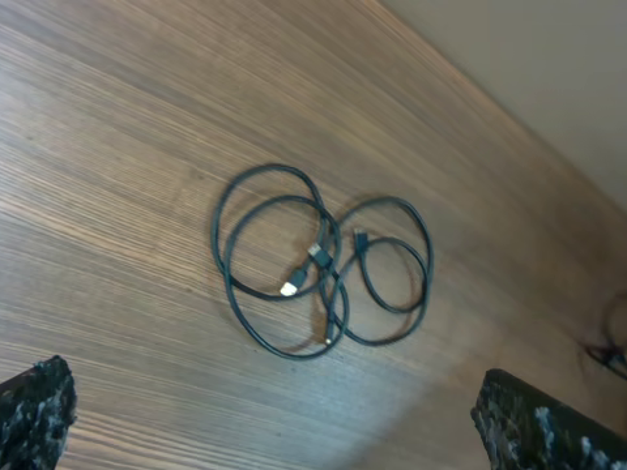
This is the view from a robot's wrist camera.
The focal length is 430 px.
(1) Guess how far point (323,283) is from the lens. Measure in inches.
Solution: About 17.4 inches
(2) quick q: point (297,289) farther from cam than point (88,327)? Return a boolean.
Solution: True
(3) Is point (8,81) more distant from the camera than 20 inches? Return a boolean.
Solution: False
(4) I want to know how far point (366,238) is from the camera. Measure in inches.
Solution: About 18.7 inches
